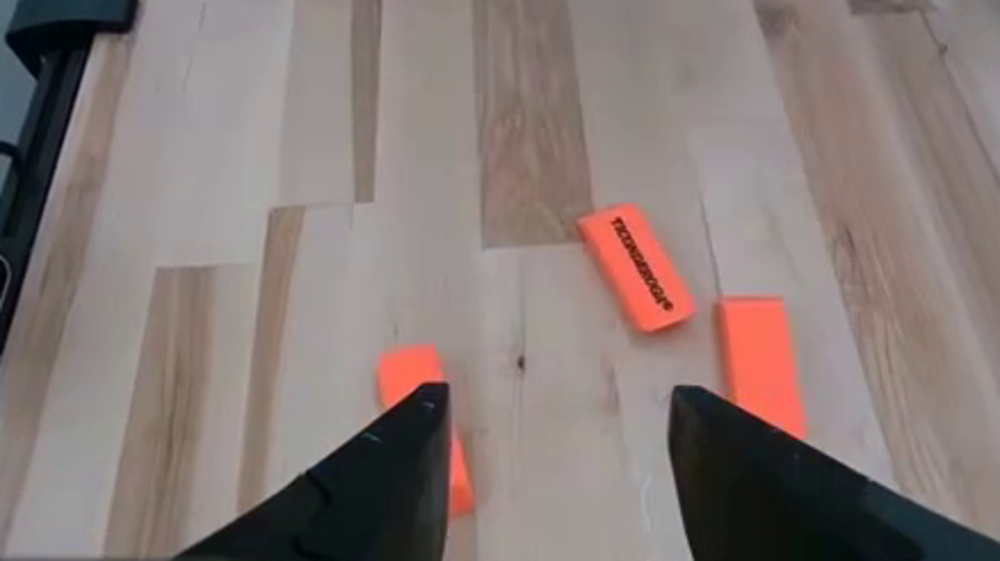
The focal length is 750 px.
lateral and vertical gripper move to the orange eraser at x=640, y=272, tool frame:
Right 4cm, down 3cm.
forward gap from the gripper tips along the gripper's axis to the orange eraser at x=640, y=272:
16cm.
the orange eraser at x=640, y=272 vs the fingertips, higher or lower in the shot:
Higher.
